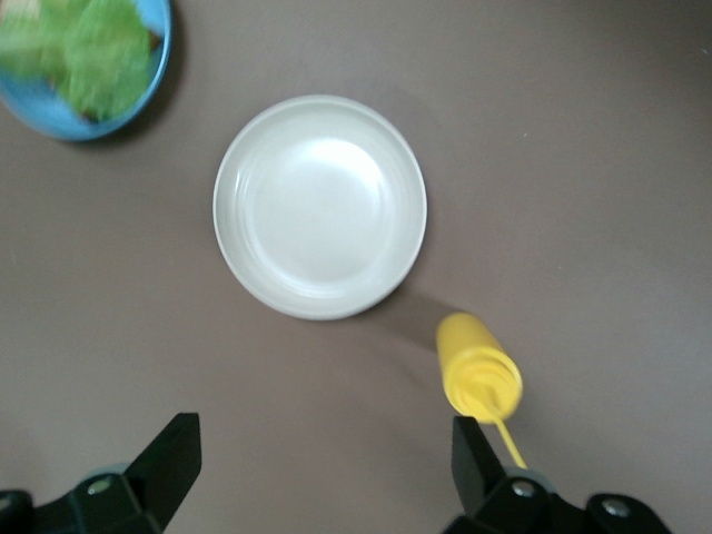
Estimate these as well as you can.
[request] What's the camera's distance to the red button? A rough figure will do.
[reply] I can't see the red button here.
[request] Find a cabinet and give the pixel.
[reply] I'd need a view that shows the cabinet, and this one doesn't.
[request] Could you estimate how far the blue plate is from the camera? A rough figure will do.
[reply] About 42 cm from the camera.
